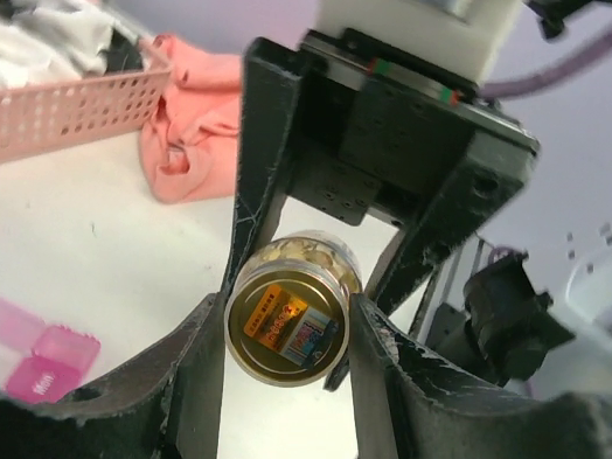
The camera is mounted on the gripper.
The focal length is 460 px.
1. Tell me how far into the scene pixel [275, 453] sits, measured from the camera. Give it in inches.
13.4
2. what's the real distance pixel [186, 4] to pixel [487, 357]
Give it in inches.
27.2
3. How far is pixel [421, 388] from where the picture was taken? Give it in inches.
3.0
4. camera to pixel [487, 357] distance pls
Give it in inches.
15.8
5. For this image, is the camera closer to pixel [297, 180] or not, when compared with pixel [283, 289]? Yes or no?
no
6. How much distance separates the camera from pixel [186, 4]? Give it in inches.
29.3
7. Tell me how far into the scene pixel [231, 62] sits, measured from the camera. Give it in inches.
25.7
